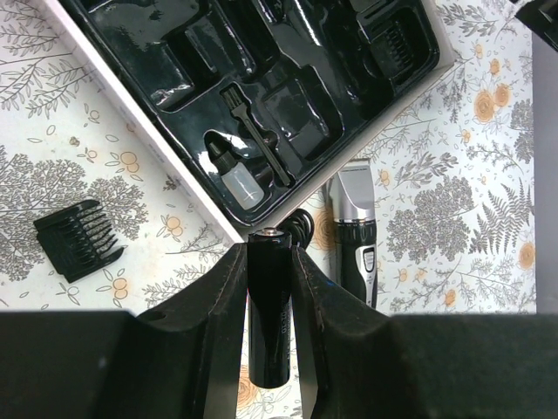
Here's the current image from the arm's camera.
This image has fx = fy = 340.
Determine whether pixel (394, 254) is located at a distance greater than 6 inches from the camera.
Yes.

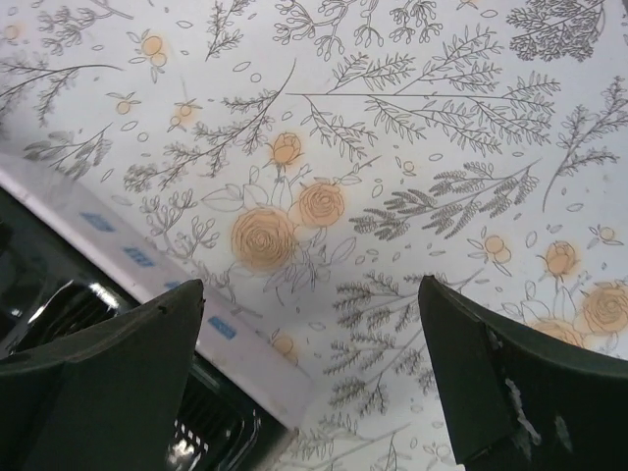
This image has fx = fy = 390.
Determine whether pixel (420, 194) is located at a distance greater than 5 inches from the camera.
Yes.

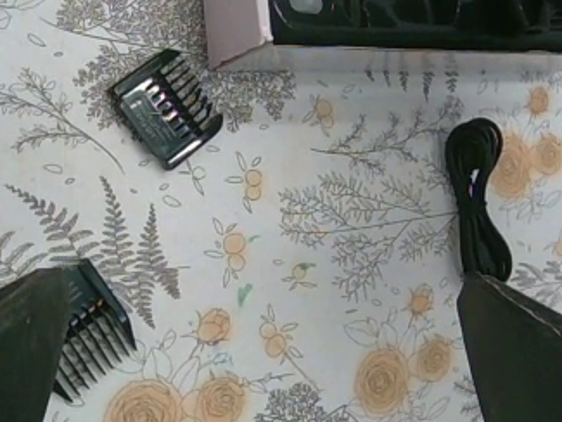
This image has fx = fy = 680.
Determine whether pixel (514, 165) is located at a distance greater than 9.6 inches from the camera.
Yes.

